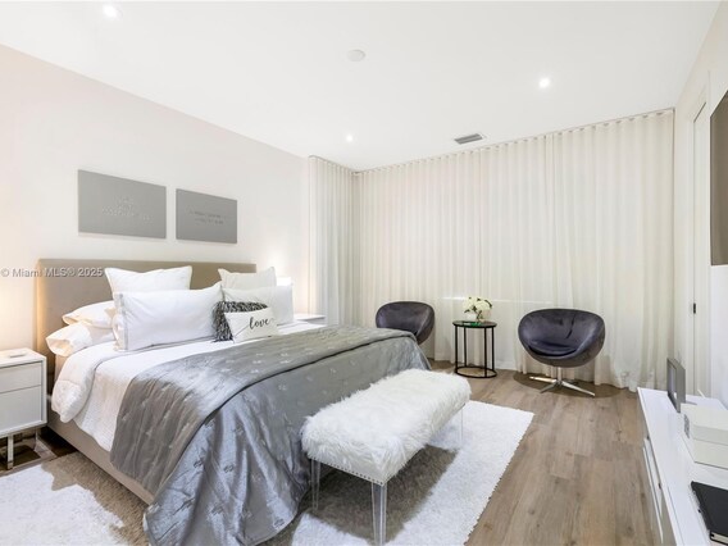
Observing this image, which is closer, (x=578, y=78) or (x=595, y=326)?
(x=578, y=78)

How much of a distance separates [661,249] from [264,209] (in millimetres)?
4116

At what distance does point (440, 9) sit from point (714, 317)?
2461mm

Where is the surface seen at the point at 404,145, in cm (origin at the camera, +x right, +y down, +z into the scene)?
(48, -155, 437)

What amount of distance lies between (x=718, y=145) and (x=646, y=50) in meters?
1.22

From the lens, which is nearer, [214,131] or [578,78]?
[578,78]

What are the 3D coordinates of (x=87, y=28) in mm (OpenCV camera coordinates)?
(-1732, -1527, 2164)

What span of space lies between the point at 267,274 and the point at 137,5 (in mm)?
2319

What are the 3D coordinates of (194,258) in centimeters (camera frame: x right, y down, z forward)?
(-169, -15, 347)

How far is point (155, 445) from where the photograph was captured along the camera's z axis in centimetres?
155

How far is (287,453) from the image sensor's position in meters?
1.60

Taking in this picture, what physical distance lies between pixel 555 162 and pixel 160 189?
160 inches

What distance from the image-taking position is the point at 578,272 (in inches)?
155

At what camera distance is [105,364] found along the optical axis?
2.03 m

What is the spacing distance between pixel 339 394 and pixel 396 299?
3272 mm

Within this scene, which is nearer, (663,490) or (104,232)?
(663,490)

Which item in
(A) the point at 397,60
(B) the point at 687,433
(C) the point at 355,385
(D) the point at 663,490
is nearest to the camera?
(D) the point at 663,490

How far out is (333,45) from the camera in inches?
94.3

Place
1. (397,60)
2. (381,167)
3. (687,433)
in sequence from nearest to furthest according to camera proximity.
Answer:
(687,433), (397,60), (381,167)

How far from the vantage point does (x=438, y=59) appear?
8.51 feet

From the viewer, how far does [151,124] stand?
3.11 m

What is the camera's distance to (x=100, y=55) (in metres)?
2.43

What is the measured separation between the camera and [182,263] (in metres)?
3.33
